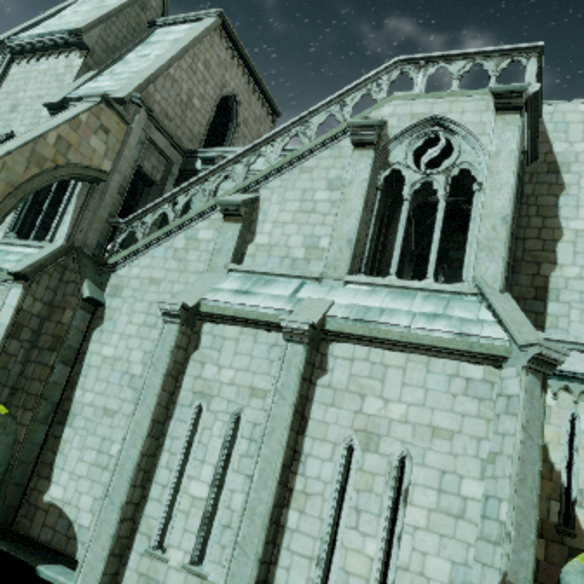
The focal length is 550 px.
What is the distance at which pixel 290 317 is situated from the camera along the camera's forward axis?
36.6 feet

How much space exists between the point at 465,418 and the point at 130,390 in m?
8.16

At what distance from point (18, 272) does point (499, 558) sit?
12.6m

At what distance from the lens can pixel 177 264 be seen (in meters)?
15.1

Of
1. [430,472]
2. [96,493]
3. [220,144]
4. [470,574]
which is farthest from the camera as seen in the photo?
[220,144]

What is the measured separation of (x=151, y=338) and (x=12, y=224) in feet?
22.6

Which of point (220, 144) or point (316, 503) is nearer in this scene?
point (316, 503)

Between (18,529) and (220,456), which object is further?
(18,529)

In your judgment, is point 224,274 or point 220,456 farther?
point 224,274

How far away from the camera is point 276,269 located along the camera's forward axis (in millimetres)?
13418

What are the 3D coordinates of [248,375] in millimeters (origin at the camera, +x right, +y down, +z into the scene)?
(-981, 1736, 12003)

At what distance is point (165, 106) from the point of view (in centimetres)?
1895

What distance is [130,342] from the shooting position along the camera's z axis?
14.7 m

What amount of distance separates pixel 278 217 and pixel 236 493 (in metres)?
6.85

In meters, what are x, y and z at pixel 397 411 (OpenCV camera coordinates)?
(1.91, 2.17, 10.68)

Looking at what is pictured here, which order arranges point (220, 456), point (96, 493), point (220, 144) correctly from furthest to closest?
point (220, 144)
point (96, 493)
point (220, 456)

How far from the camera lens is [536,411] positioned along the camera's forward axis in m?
9.79

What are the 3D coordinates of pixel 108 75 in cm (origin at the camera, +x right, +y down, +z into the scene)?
(-677, -797, 1930)

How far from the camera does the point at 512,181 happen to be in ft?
40.1

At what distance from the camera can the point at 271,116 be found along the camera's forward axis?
85.9 feet

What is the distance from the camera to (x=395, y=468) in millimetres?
10357

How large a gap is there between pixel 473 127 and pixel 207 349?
8142 mm

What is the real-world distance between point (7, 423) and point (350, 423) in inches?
287
